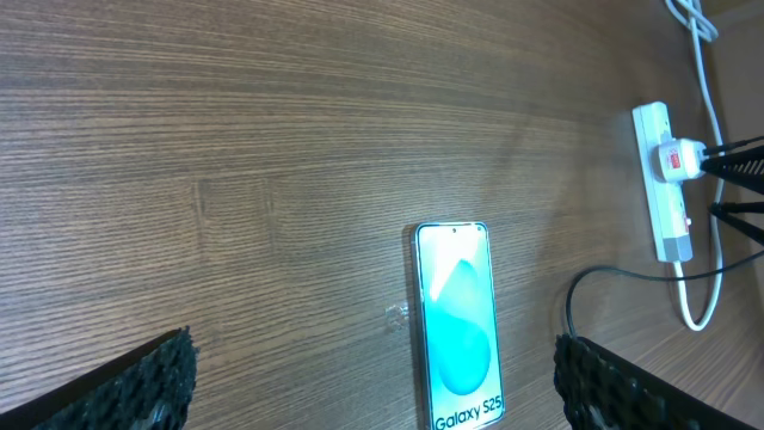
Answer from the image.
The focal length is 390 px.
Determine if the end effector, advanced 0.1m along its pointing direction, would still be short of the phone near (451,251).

Yep

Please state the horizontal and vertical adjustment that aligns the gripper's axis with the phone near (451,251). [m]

Right: 0.049m, down: 0.072m

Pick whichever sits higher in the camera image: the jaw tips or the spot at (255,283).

The spot at (255,283)

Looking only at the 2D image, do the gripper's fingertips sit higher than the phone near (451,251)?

Nope

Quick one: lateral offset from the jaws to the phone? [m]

Right: 0.049m

